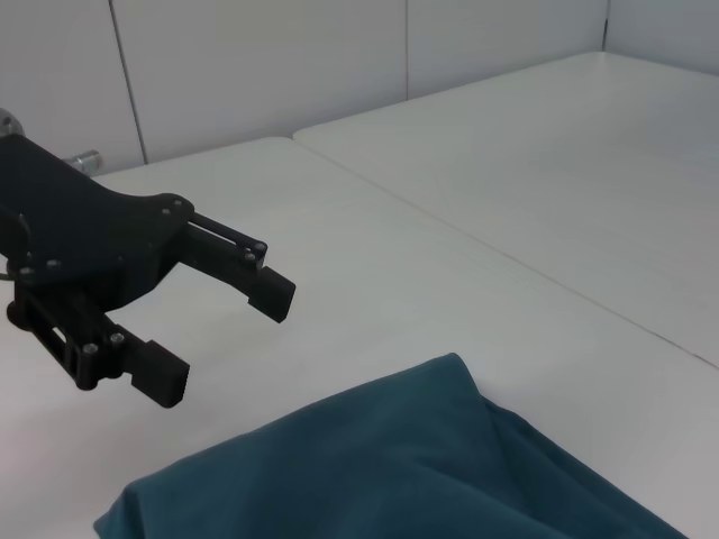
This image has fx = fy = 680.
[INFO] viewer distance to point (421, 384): 36.7 centimeters
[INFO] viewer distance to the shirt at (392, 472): 30.2 centimeters
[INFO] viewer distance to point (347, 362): 45.3 centimeters
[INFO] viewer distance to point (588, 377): 42.9 centimeters
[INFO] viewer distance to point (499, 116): 89.6 centimeters
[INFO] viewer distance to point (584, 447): 37.8 centimeters
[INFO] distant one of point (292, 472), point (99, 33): point (99, 33)
